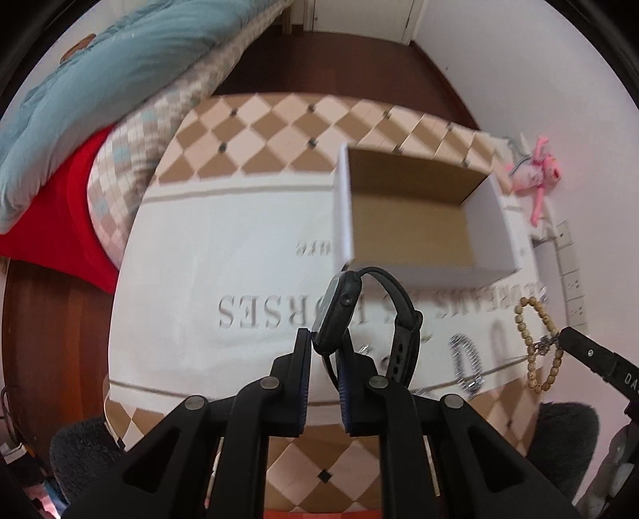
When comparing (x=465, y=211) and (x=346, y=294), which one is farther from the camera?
(x=465, y=211)

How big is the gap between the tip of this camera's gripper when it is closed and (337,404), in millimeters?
145

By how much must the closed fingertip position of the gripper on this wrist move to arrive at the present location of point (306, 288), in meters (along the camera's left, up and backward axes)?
(0.016, 0.016, -0.133)

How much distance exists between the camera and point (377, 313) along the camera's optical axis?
26.0cm

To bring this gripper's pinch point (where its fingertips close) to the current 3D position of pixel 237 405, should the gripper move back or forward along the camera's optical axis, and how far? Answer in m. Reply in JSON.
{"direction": "back", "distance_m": 0.068}

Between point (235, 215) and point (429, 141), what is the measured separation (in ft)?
1.12

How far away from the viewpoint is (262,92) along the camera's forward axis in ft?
3.29

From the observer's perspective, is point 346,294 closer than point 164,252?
Yes

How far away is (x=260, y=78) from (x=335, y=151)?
4.022ft

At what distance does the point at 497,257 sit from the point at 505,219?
0.160 feet

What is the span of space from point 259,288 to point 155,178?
0.818ft

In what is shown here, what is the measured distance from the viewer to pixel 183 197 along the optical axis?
28.6 cm

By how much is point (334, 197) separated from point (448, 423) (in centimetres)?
26.2

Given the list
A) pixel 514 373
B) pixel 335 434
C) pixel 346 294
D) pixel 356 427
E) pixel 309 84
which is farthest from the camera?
pixel 309 84

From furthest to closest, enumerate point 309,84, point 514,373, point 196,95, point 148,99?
point 309,84 > point 196,95 > point 148,99 > point 514,373

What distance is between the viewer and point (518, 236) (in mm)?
316

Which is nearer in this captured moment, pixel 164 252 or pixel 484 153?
pixel 164 252

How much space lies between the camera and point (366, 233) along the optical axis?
0.29m

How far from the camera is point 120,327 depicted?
226 mm

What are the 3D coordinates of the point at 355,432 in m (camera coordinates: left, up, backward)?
(-0.011, -0.050, -0.064)

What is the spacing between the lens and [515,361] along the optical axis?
0.25 m

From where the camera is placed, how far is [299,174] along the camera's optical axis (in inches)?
12.14

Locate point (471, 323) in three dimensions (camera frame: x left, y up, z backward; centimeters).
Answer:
(-19.1, -6.7, -26.5)

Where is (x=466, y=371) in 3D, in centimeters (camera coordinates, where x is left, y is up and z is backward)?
(-17.9, -12.4, -24.7)

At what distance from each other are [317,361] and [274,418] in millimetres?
181

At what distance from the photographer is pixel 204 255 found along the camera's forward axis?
265 millimetres

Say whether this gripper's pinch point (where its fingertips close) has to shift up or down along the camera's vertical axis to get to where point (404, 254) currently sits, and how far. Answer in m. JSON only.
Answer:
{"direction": "up", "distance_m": 0.056}
